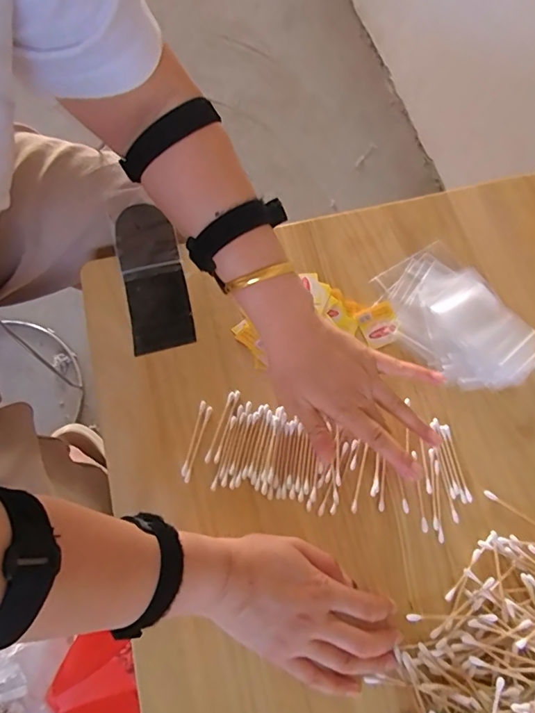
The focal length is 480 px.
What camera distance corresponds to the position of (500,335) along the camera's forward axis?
483mm

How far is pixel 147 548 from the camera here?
0.309 meters

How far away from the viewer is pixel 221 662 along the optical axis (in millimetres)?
388

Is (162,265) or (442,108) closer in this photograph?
(162,265)

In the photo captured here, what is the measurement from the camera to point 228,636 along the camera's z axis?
394 mm

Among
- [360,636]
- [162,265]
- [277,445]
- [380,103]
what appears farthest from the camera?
[380,103]

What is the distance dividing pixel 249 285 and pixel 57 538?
0.240 m

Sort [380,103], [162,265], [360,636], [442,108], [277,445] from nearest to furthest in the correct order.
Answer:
[360,636] < [277,445] < [162,265] < [442,108] < [380,103]

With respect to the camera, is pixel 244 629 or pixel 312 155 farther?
pixel 312 155

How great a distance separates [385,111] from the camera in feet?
4.189

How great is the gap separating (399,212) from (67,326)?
0.744 m

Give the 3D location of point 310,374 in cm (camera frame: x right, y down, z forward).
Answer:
(3.7, 1.6, 41.1)

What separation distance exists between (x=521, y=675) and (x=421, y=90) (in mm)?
1233

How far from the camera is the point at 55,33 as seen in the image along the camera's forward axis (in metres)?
0.266

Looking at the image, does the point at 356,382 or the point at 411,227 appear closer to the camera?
the point at 356,382

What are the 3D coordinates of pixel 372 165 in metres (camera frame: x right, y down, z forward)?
(0.266, -0.487, 1.212)

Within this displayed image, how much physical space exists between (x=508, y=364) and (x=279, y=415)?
232mm

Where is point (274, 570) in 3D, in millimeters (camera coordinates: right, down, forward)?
(6, 168, 376)

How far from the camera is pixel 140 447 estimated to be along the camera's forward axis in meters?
0.450

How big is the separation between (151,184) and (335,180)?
892mm

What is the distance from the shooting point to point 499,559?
419mm

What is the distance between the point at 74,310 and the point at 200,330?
640 millimetres

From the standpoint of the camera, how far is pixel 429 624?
0.399 m
